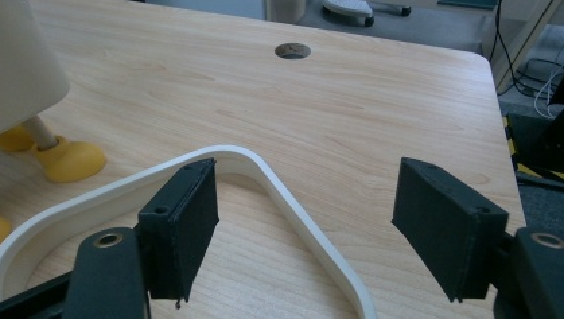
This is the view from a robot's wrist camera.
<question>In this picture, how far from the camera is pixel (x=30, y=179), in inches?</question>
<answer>approx. 9.6 inches</answer>
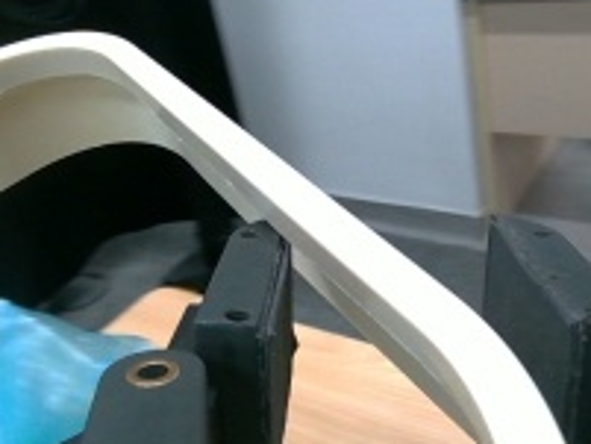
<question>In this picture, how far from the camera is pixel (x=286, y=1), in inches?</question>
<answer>approx. 68.1 inches</answer>
